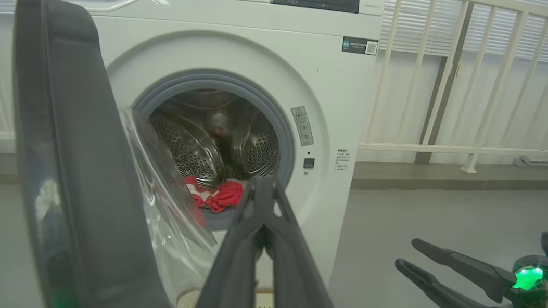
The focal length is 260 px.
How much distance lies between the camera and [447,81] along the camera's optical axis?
4.694 ft

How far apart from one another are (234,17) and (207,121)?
1.546 ft

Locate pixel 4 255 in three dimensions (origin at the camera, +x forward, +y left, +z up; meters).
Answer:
(0.792, 0.913, -0.349)

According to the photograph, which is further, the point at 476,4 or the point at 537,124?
the point at 537,124

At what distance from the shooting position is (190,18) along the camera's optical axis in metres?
0.39

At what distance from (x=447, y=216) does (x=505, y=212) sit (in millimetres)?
338

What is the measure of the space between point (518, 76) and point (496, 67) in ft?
0.55

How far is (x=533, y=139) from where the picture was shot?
1.65 metres

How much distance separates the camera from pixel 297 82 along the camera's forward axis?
0.46 meters

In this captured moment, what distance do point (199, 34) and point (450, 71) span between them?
4.985 ft

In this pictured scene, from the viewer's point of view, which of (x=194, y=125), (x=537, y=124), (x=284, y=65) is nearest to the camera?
(x=284, y=65)

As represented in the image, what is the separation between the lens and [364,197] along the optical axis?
4.512 ft

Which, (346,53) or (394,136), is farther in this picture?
(394,136)

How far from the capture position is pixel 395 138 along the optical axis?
5.243 ft

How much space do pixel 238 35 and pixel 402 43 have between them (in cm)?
128.6

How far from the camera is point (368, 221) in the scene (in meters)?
1.17

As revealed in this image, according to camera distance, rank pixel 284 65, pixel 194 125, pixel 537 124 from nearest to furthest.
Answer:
pixel 284 65
pixel 194 125
pixel 537 124

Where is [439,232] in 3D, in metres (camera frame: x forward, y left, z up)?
(1.129, -0.716, -0.339)

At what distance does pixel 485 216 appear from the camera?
1.26 m

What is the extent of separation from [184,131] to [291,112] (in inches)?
18.03

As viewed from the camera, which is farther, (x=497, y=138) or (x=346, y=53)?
(x=497, y=138)

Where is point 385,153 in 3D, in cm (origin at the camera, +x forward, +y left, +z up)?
(172.4, -74.2, 0.5)

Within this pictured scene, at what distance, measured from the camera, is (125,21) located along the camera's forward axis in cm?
37.5
